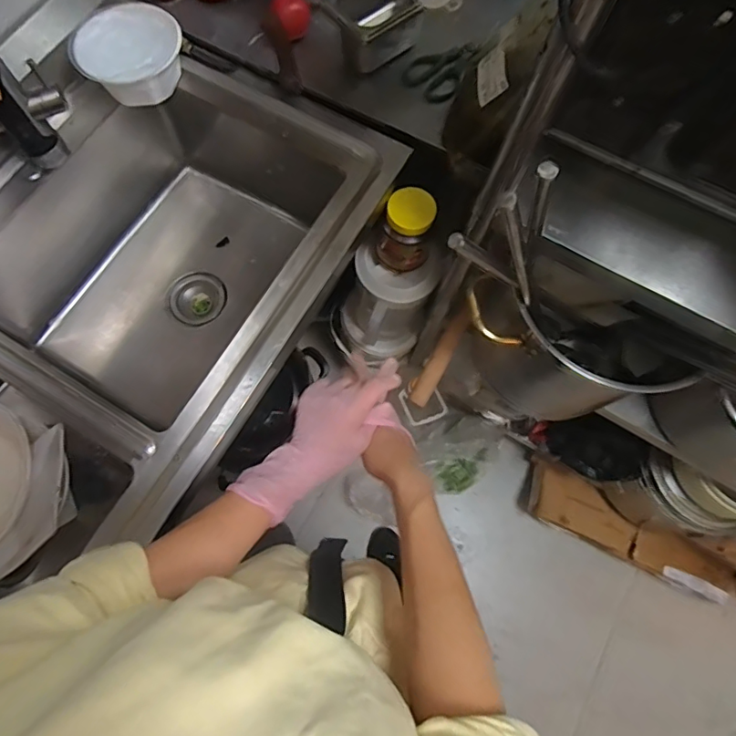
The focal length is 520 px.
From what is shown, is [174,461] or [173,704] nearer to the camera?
[173,704]

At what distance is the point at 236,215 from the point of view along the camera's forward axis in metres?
1.215

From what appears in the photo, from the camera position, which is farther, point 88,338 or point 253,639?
point 88,338

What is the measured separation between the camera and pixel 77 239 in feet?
3.191

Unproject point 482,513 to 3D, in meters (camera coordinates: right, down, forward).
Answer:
(0.302, 0.381, 1.425)

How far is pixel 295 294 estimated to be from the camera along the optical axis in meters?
0.743

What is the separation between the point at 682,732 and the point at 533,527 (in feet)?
1.923

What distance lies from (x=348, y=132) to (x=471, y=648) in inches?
29.51

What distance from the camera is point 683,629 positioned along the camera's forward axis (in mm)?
1379

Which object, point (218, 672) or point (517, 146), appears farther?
point (517, 146)

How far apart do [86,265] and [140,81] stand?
0.405 meters

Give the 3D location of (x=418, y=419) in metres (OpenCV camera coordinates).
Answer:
(0.111, 0.111, 1.192)

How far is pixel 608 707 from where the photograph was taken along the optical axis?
1.341m

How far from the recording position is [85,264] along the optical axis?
1.014 metres

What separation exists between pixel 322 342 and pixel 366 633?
1.044 metres

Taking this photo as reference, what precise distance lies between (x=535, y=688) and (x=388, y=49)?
144.3cm

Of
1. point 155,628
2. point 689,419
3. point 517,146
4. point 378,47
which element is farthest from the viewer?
point 689,419

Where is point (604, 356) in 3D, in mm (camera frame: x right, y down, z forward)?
(384, -23, 873)

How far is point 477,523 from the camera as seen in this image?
141.7cm

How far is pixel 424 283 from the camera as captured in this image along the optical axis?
3.152 feet

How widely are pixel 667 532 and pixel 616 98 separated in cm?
109.1

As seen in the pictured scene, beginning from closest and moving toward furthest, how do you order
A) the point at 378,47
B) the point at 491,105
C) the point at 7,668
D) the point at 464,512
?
the point at 7,668
the point at 491,105
the point at 378,47
the point at 464,512

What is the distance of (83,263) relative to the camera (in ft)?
3.313
